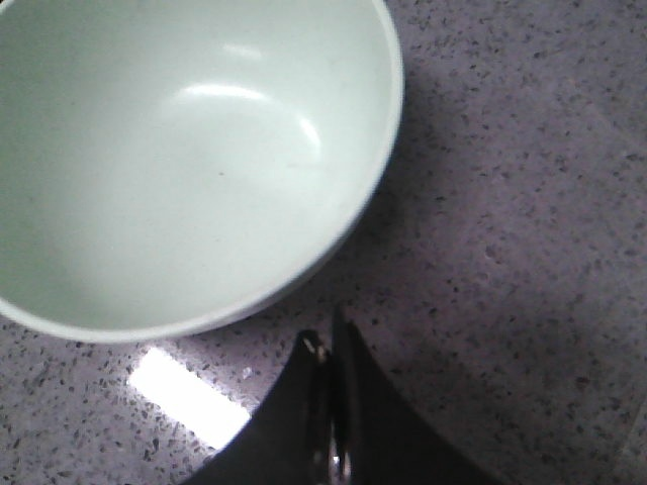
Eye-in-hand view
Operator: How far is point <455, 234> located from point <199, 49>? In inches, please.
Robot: ~4.6 in
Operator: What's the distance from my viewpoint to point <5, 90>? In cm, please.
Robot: ~14.9 cm
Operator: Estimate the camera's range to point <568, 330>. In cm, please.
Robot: ~14.6 cm
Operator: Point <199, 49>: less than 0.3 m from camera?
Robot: Yes
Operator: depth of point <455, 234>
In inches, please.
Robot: ~6.4 in
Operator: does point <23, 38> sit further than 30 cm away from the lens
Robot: No
